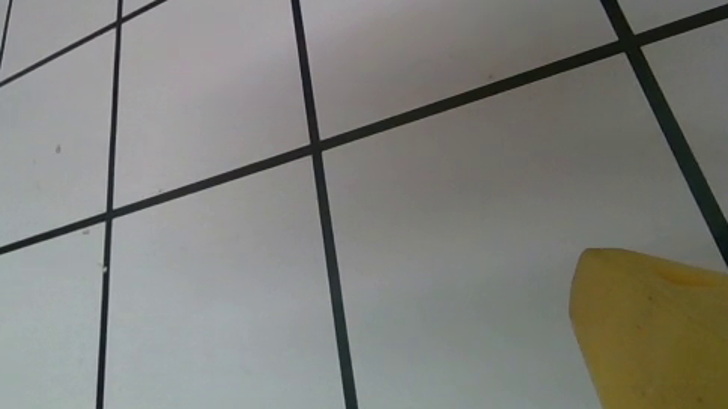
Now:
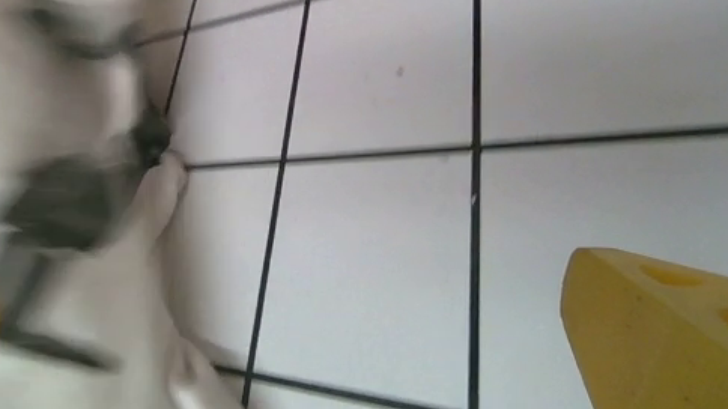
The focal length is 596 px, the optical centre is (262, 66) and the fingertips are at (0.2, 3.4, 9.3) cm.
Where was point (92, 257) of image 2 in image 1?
out of view
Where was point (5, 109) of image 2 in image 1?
out of view
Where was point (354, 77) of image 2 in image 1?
[24, 162]
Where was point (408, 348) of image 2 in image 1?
out of view
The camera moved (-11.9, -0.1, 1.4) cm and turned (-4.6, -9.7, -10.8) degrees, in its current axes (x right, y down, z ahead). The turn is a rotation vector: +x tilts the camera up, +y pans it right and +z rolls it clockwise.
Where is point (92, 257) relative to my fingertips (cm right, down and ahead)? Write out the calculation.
Match in image 1: out of view, so can't triangulate
Depth ~ 28.1 cm
Right of the camera = (x - centre x) * depth / focal length = (92 - 262) * 28.1 / 596 = -8.0 cm
Down from the camera = (y - centre y) * depth / focal length = (257 - 66) * 28.1 / 596 = 9.0 cm
Offset = (right, down, depth) - fingertips = (-8.0, 9.0, 28.1) - (0.2, 3.4, 9.3) = (-8.2, 5.6, 18.8) cm
Between the fingers? no
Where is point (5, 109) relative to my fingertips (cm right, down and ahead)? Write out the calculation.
Match in image 1: out of view, so can't triangulate
Depth ~ 30.0 cm
Right of the camera = (x - centre x) * depth / focal length = (5 - 262) * 30.0 / 596 = -12.9 cm
Down from the camera = (y - centre y) * depth / focal length = (109 - 66) * 30.0 / 596 = 2.2 cm
Offset = (right, down, depth) - fingertips = (-12.9, 2.2, 30.0) - (0.2, 3.4, 9.3) = (-13.1, -1.2, 20.7) cm
Between the fingers? no
